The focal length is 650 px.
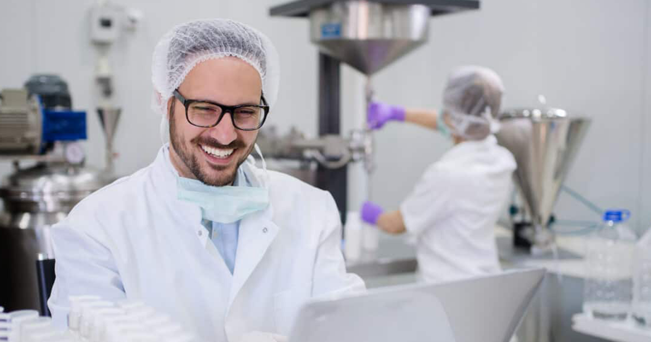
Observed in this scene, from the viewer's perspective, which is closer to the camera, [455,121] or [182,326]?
[182,326]

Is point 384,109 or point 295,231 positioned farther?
point 384,109

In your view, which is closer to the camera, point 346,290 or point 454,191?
point 346,290

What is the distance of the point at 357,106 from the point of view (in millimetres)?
2701

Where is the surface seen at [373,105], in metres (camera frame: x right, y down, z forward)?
(0.17, -0.24, 2.34)

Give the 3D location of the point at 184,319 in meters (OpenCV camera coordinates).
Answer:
(-0.24, 0.26, 1.13)

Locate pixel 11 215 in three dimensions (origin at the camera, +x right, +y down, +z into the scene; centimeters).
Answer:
(-90, 13, 187)

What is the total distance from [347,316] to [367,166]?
1.57 m

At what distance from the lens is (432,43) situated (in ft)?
10.7

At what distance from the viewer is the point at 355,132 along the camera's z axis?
87.4 inches

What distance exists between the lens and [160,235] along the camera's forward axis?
116 centimetres

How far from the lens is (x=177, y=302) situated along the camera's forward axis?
1.13m

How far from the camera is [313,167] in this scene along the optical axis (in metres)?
2.52

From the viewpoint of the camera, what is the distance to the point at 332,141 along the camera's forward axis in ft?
7.37

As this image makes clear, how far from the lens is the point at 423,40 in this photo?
7.31ft

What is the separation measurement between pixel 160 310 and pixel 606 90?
2080mm

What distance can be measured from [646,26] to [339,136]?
1222 millimetres

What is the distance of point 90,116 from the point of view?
9.09 feet

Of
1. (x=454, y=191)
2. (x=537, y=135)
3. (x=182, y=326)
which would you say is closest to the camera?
(x=182, y=326)

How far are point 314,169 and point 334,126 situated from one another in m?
0.21

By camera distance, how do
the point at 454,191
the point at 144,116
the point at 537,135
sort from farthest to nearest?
the point at 144,116 → the point at 537,135 → the point at 454,191

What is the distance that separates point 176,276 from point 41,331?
415mm

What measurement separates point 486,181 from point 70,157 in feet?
4.03
